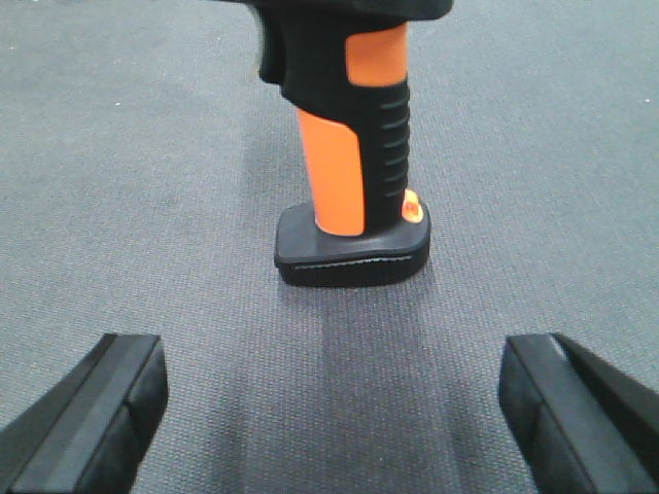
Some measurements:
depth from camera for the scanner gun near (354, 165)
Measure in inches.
Roughly 7.8in from the viewpoint.
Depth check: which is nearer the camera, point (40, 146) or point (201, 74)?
Should be point (40, 146).
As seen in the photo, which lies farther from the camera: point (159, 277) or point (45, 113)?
Point (45, 113), it's more distant.
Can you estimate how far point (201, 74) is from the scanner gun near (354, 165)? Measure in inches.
About 9.5in, straight-line.
